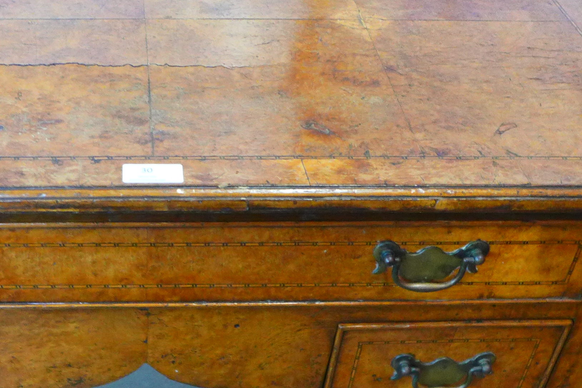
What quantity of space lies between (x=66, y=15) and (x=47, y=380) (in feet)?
1.97

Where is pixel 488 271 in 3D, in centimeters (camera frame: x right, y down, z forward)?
(26, 11, 124)

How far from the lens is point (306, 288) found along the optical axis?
3.99 feet

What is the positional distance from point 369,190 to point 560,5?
71 centimetres

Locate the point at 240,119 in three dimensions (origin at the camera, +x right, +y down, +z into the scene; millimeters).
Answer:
(-71, -101, 1223)

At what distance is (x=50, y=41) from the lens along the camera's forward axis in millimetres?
1357

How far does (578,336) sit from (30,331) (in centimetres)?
79

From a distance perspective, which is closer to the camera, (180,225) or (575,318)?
(180,225)

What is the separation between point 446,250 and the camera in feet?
3.95

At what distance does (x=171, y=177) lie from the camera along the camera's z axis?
1082 millimetres

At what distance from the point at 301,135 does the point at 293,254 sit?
161mm

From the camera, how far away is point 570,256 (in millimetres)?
1247

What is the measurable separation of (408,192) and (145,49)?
50 centimetres

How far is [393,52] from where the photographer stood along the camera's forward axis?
145 cm

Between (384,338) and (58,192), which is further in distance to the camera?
(384,338)

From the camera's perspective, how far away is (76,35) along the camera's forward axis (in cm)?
138

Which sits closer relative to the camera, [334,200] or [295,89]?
[334,200]

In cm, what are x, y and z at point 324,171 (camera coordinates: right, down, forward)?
(4, -3, 113)

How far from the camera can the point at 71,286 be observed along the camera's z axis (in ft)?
3.77

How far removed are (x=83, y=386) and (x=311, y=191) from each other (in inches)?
18.8

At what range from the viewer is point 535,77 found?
141cm
